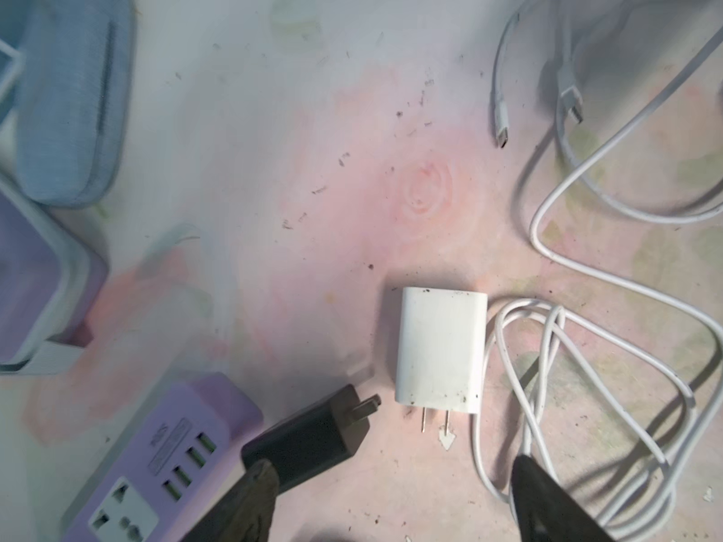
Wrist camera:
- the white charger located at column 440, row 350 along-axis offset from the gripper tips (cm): 6.5
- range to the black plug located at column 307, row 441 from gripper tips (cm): 6.7
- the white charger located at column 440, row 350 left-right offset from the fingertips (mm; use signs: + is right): 24
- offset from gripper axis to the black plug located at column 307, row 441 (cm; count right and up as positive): [-4.1, -3.8]
